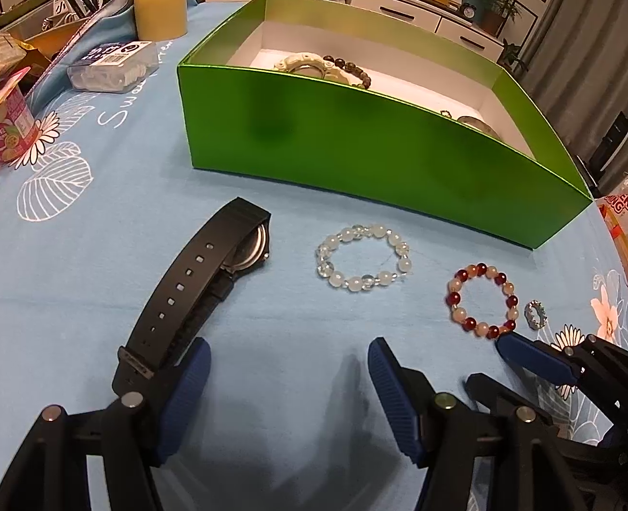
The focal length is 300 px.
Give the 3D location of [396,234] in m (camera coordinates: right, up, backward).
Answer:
(0.050, 0.013, -0.174)

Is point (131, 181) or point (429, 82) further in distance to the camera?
point (429, 82)

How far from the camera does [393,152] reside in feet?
0.48

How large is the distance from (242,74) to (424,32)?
0.24 m

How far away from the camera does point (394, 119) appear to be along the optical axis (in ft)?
0.42

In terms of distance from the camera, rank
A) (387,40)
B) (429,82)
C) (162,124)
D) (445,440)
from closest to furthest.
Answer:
(445,440), (162,124), (387,40), (429,82)

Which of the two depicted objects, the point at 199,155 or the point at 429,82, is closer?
the point at 199,155

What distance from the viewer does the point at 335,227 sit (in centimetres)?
16.8

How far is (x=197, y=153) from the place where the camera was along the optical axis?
0.16m

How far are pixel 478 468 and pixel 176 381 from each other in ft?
0.54

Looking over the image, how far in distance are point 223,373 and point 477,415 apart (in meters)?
0.10

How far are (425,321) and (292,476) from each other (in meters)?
0.10

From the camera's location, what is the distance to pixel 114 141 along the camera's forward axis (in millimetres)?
171

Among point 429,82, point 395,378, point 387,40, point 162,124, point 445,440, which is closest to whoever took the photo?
point 445,440

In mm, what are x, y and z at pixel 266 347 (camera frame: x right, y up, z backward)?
(-21, -42, -129)

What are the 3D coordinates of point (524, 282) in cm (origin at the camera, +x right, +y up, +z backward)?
(16.2, -1.9, -18.4)

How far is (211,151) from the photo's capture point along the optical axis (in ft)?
0.51

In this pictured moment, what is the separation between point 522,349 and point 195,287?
17.6 cm

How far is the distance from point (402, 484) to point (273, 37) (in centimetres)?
38.2

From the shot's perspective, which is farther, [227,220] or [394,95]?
[394,95]

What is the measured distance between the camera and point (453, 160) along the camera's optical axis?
0.469 feet

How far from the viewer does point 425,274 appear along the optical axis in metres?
0.17

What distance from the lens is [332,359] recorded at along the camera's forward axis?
133mm
